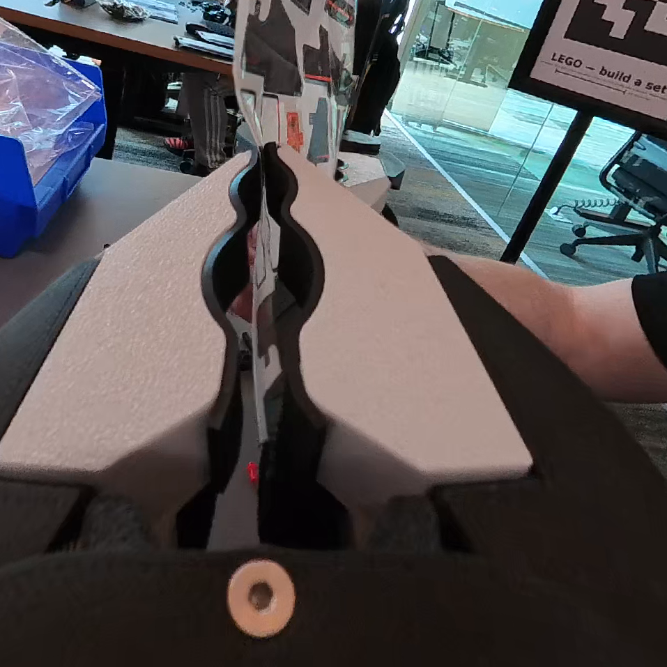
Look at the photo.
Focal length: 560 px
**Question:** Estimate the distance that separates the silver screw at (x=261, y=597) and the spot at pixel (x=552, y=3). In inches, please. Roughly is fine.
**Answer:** 38 inches

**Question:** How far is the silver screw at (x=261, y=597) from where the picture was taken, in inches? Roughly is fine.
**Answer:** 2 inches

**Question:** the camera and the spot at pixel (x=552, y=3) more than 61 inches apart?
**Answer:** no

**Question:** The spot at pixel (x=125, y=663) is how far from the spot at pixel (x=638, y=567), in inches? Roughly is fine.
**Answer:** 2 inches

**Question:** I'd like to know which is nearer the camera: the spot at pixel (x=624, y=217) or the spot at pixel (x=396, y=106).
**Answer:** the spot at pixel (x=624, y=217)

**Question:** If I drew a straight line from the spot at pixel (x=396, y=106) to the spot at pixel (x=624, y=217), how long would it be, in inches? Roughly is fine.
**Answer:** 71 inches

